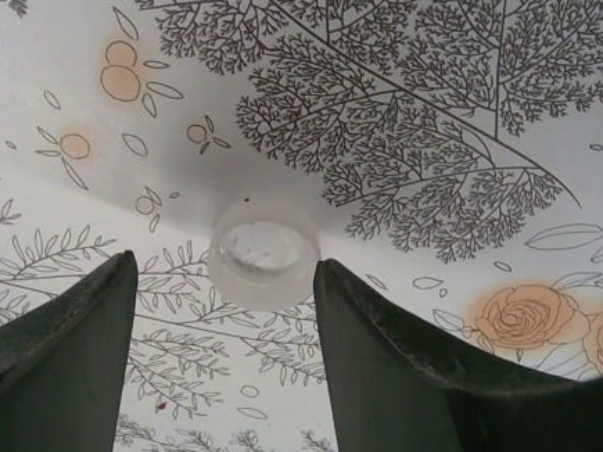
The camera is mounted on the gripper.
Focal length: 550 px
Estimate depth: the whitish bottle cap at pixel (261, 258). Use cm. 16.9
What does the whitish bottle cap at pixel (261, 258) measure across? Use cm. 3.4
